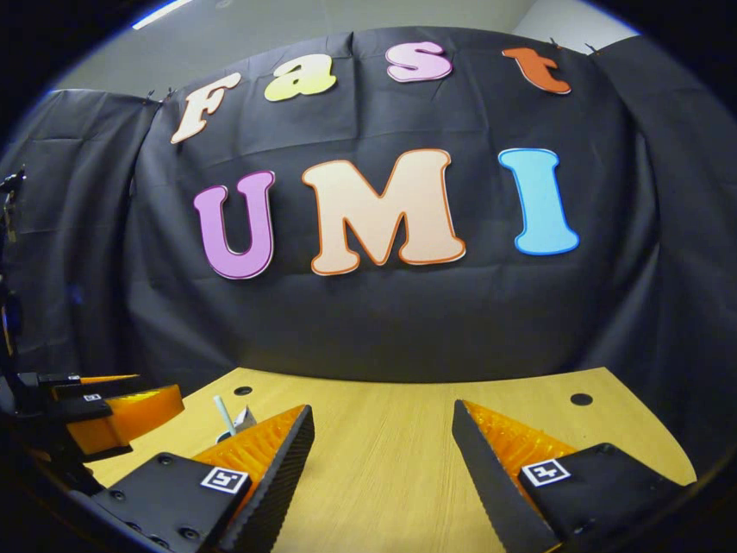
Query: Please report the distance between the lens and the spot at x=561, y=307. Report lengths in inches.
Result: About 21.3 inches from the camera.
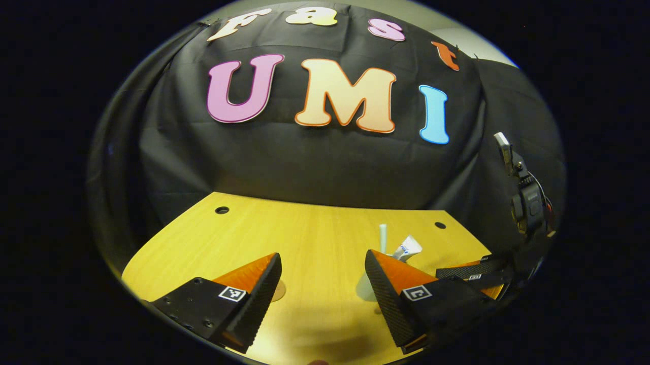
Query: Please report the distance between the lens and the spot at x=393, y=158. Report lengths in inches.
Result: About 21.4 inches from the camera.
